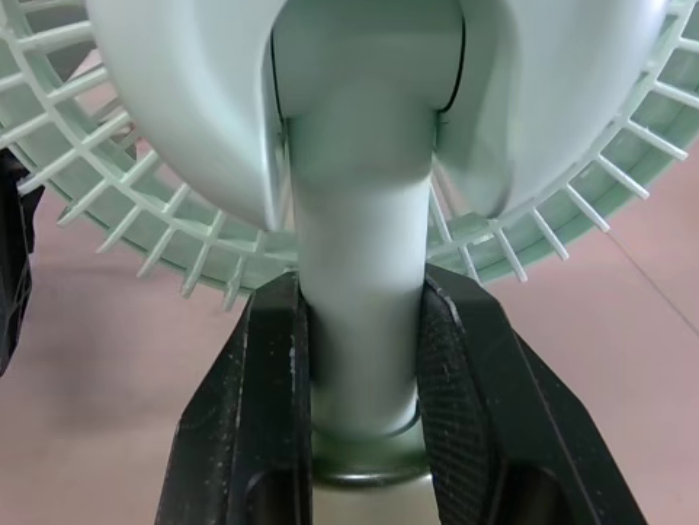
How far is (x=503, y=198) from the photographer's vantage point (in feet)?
0.202

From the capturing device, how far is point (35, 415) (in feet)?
0.723

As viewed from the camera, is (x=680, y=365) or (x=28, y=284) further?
(x=680, y=365)

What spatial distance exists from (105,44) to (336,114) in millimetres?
25

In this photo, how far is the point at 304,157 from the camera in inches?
2.68

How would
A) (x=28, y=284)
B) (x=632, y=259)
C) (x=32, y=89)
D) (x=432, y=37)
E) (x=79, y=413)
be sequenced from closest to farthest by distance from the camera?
(x=432, y=37) → (x=32, y=89) → (x=28, y=284) → (x=79, y=413) → (x=632, y=259)

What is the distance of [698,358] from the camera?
0.832 feet

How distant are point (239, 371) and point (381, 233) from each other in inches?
0.97

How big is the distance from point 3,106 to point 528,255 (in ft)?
0.308

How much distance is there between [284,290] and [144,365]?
18.5 centimetres

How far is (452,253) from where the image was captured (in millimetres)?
107

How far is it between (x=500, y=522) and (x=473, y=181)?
37mm

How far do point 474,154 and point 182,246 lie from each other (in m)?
0.057

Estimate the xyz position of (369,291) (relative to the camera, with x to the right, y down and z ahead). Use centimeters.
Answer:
(0.3, 0.4, 7.8)

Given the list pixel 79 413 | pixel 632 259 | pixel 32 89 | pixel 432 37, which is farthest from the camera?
pixel 632 259

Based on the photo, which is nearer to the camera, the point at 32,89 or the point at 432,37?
the point at 432,37

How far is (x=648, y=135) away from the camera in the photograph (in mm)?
96

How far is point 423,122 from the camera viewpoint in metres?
0.067

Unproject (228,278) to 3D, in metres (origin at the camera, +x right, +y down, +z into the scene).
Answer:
(-0.022, 0.003, 0.103)

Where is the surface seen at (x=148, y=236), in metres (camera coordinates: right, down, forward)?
(-0.035, -0.005, 0.097)

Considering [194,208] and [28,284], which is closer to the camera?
[194,208]

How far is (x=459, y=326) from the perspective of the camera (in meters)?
0.071

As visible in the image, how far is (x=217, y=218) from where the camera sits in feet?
0.323
